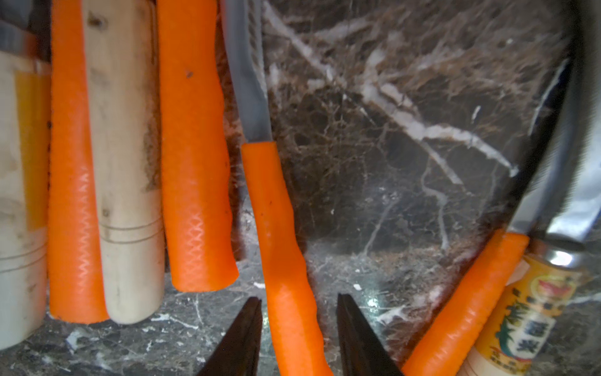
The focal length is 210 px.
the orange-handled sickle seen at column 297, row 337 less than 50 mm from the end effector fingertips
Yes
